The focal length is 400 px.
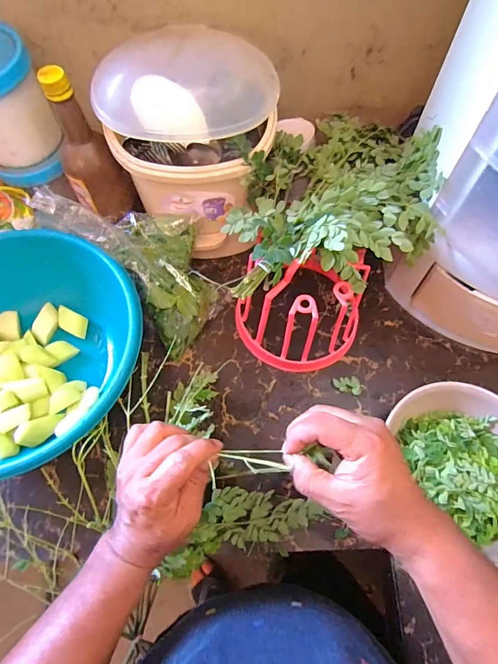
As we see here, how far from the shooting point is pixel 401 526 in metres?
0.301

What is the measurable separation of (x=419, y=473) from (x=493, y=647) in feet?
0.660

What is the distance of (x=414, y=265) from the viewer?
542mm

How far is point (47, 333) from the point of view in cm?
57.9

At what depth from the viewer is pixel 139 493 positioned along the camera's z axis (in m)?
0.335

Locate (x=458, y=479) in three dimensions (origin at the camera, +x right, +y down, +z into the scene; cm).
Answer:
(24.5, 17.3, 45.7)

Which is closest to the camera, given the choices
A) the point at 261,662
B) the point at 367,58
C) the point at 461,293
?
the point at 261,662

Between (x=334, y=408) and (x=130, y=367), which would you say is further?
(x=130, y=367)

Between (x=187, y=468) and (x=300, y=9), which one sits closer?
(x=187, y=468)

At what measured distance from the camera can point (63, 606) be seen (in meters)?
0.349

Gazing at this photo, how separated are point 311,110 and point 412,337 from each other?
0.390 m

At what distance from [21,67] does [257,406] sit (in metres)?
0.519

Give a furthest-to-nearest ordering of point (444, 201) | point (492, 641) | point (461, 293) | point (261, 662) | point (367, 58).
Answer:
1. point (367, 58)
2. point (461, 293)
3. point (444, 201)
4. point (261, 662)
5. point (492, 641)

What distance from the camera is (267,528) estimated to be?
0.449 m

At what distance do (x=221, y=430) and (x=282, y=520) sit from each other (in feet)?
0.453

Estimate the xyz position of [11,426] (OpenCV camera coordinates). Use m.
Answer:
(-0.300, 0.120, 0.507)

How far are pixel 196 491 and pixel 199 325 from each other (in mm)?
267

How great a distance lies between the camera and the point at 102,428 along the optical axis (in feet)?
1.430

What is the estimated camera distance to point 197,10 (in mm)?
506

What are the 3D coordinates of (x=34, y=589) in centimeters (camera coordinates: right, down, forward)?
(-22.8, 27.5, 42.6)

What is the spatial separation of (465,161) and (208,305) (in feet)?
1.219

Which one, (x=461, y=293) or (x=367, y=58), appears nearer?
(x=461, y=293)

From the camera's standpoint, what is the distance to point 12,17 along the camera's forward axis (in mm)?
509
